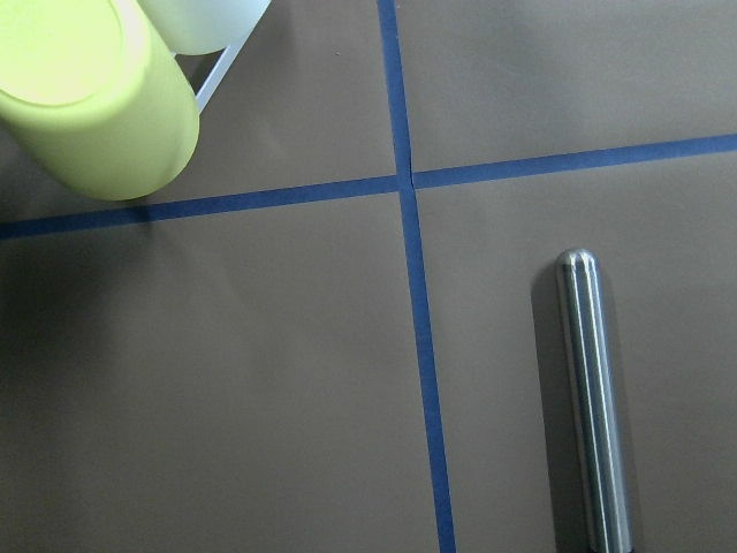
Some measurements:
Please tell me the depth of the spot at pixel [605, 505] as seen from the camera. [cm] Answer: 30.4
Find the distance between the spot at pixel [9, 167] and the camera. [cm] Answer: 32.3
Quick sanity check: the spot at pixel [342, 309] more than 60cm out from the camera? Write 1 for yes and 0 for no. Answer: 0
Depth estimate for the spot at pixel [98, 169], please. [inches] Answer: 7.8
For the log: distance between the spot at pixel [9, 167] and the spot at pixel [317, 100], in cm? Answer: 19.1
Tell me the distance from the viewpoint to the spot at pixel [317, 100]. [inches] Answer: 12.5
